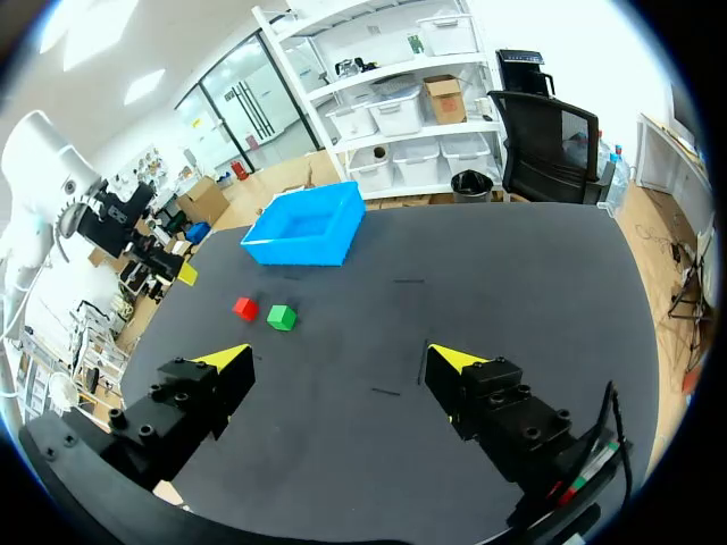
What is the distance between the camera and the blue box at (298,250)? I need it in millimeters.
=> 418
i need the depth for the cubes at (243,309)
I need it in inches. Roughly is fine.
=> 16
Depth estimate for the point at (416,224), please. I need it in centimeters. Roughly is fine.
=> 42
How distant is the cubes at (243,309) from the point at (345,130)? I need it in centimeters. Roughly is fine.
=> 137
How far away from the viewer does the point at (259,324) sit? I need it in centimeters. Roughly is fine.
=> 40
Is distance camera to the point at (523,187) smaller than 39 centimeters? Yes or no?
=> No.
